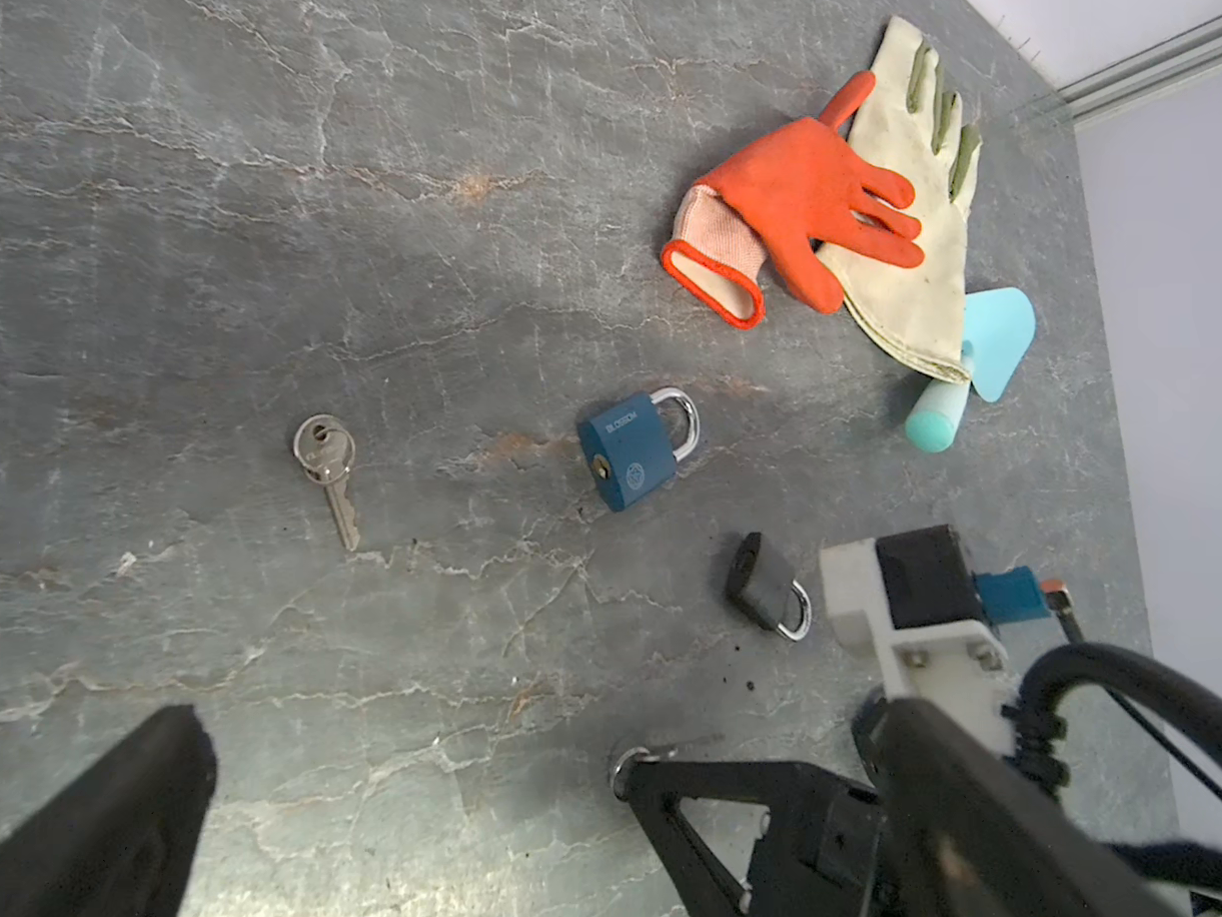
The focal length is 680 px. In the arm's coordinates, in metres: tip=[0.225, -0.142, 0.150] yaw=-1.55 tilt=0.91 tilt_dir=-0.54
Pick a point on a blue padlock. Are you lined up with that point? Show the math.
Blue padlock: at (628, 448)
Spot straight below the gripper: (265, 649)
Offset right in the picture ≈ 0.132 m
Offset up in the picture ≈ 0.064 m
Picture right, in the arm's axes = (cos(yaw), sin(yaw)) = (cos(-1.55), sin(-1.55)) = (0.021, -1.000)
Picture up, in the arm's axes = (-sin(yaw), cos(yaw)) = (1.000, 0.021)
Move = offset right × picture right + offset up × picture up = 0.132 × (0.021, -1.000) + 0.064 × (1.000, 0.021) = (0.067, -0.131) m
Goal = tip + move = (0.225, -0.142) + (0.067, -0.131) = (0.292, -0.273) m
Length of the move = √(0.067² + (-0.131)²) = 0.147 m
Lined up (within 0.02 m)? 0.147 ≥ 0.02, so no
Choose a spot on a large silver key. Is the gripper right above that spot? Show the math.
Large silver key: at (327, 448)
Spot straight below the gripper: (265, 649)
Offset right in the picture ≈ 0.014 m
Offset up in the picture ≈ 0.058 m
Picture right, in the arm's axes = (cos(yaw), sin(yaw)) = (cos(-1.55), sin(-1.55)) = (0.021, -1.000)
Picture up, in the arm's axes = (-sin(yaw), cos(yaw)) = (1.000, 0.021)
Move = offset right × picture right + offset up × picture up = 0.014 × (0.021, -1.000) + 0.058 × (1.000, 0.021) = (0.058, -0.013) m
Goal = tip + move = (0.225, -0.142) + (0.058, -0.013) = (0.283, -0.155) m
Length of the move = √(0.058² + (-0.013)²) = 0.059 m
Lined up (within 0.02 m)? 0.059 ≥ 0.02, so no
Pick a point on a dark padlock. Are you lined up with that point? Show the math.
Dark padlock: at (761, 586)
Spot straight below the gripper: (265, 649)
Offset right in the picture ≈ 0.212 m
Offset up in the picture ≈ 0.012 m
Picture right, in the arm's axes = (cos(yaw), sin(yaw)) = (cos(-1.55), sin(-1.55)) = (0.021, -1.000)
Picture up, in the arm's axes = (-sin(yaw), cos(yaw)) = (1.000, 0.021)
Move = offset right × picture right + offset up × picture up = 0.212 × (0.021, -1.000) + 0.012 × (1.000, 0.021) = (0.016, -0.212) m
Goal = tip + move = (0.225, -0.142) + (0.016, -0.212) = (0.241, -0.354) m
Length of the move = √(0.016² + (-0.212)²) = 0.213 m
Lined up (within 0.02 m)? 0.213 ≥ 0.02, so no
